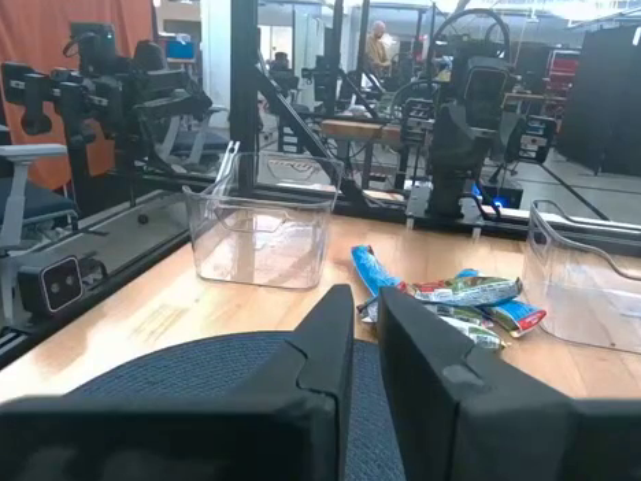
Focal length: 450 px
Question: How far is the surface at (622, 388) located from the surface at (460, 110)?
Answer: 0.340 m

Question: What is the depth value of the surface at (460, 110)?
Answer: 0.541 m

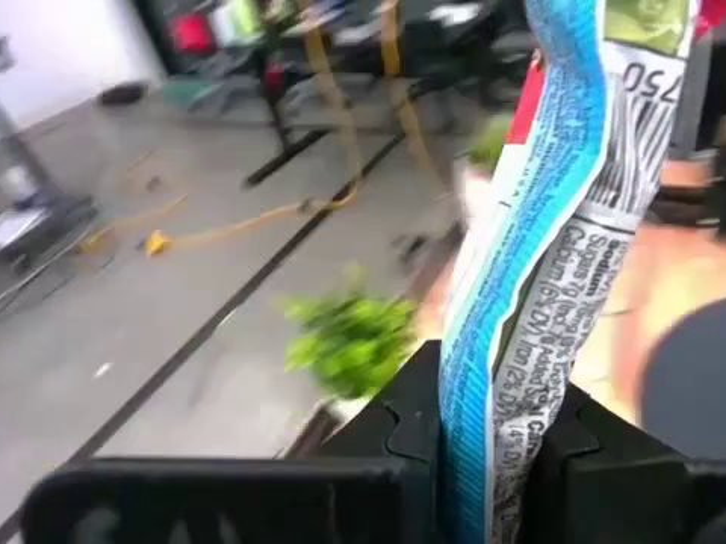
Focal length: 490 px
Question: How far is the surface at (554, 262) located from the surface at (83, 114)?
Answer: 5.235 m

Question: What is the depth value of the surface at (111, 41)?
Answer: 4.050 m

